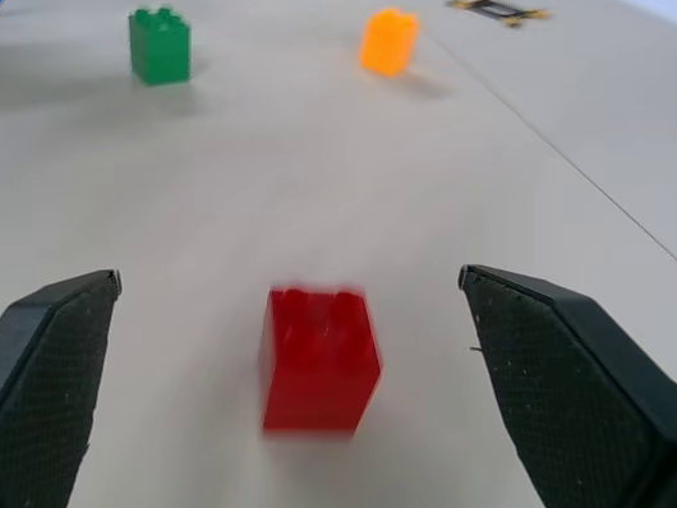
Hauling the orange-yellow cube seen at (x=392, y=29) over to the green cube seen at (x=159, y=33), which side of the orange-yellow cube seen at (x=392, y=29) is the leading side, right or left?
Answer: Left.
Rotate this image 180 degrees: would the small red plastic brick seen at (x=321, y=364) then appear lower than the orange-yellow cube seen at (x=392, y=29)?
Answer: No.
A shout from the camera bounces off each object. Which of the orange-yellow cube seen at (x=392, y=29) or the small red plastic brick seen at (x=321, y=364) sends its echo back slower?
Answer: The orange-yellow cube.
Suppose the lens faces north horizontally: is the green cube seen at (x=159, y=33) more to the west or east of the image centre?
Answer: West.
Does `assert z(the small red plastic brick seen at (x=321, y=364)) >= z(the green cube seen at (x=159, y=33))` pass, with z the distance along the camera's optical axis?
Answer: No.
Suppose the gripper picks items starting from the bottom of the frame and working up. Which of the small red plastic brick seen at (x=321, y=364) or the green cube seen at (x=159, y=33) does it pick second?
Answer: The green cube.
